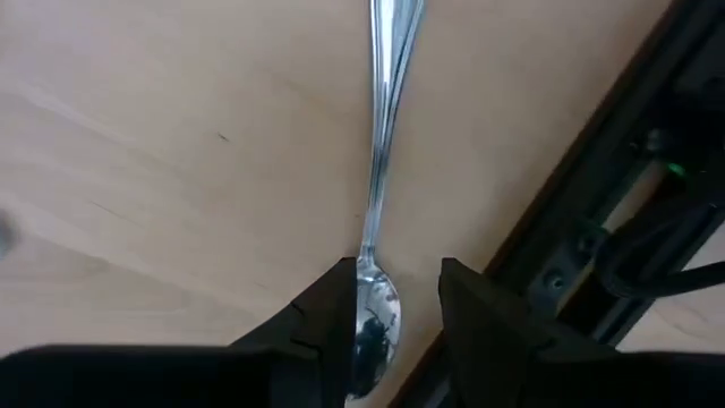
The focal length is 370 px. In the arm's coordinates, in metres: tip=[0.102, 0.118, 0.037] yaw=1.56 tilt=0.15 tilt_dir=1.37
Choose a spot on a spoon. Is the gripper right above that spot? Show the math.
Spoon: pixel (380, 170)
Going straight down, the gripper lands at: (375, 212)
Offset right in the picture ≈ 0.002 m
Offset up in the picture ≈ 0.017 m
Picture right, in the arm's axes = (cos(yaw), sin(yaw)) = (cos(1.56), sin(1.56)) = (0.011, 1.000)
Picture up, in the arm's axes = (-sin(yaw), cos(yaw)) = (-1.000, 0.011)
Move = offset right × picture right + offset up × picture up = 0.002 × (0.011, 1.000) + 0.017 × (-1.000, 0.011) = (-0.017, 0.002) m
Target = tip + move = (0.102, 0.118) + (-0.017, 0.002) = (0.085, 0.120) m
Length of the move = √((-0.017)² + 0.002²) = 0.017 m
Lined up (within 0.02 m)? 0.017 < 0.02, so yes
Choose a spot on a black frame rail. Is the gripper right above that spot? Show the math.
Black frame rail: pixel (577, 187)
Going straight down, the gripper lands at: (375, 212)
Offset right in the picture ≈ 0.077 m
Offset up in the picture ≈ 0.011 m
Picture right, in the arm's axes = (cos(yaw), sin(yaw)) = (cos(1.56), sin(1.56)) = (0.011, 1.000)
Picture up, in the arm's axes = (-sin(yaw), cos(yaw)) = (-1.000, 0.011)
Move = offset right × picture right + offset up × picture up = 0.077 × (0.011, 1.000) + 0.011 × (-1.000, 0.011) = (-0.010, 0.077) m
Target = tip + move = (0.102, 0.118) + (-0.010, 0.077) = (0.092, 0.195) m
Length of the move = √((-0.010)² + 0.077²) = 0.078 m
Lined up (within 0.02 m)? 0.078 ≥ 0.02, so no
